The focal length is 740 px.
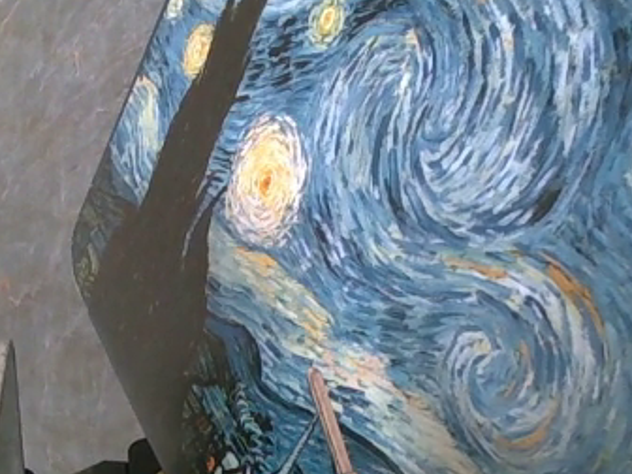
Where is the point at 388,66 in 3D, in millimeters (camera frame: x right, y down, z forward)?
(11, -25, 111)

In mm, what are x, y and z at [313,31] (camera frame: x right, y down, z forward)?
(0, -34, 127)

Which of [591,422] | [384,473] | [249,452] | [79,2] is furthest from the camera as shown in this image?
[79,2]

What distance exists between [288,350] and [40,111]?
359 mm

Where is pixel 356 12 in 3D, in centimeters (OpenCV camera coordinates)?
(0.7, -3.5, 11.9)

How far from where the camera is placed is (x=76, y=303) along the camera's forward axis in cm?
36.5

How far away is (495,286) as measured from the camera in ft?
0.294

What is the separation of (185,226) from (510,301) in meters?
0.079

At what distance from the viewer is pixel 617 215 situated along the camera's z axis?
7.9 centimetres

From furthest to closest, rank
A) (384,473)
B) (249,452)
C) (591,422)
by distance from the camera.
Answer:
(249,452), (384,473), (591,422)

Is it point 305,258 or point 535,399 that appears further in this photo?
point 305,258

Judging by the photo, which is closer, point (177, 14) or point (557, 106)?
point (557, 106)

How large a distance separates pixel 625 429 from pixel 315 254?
5.6 centimetres

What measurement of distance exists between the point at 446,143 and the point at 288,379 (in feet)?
0.148

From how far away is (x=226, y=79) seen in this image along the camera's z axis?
0.476ft

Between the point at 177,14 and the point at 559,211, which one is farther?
the point at 177,14

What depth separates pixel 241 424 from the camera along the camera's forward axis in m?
0.126

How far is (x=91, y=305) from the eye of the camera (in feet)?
0.592

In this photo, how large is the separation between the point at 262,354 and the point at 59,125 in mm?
322

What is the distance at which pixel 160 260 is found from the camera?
0.509 ft

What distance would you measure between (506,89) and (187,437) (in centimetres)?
8.8

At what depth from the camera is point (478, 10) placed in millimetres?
100

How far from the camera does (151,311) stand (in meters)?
0.156
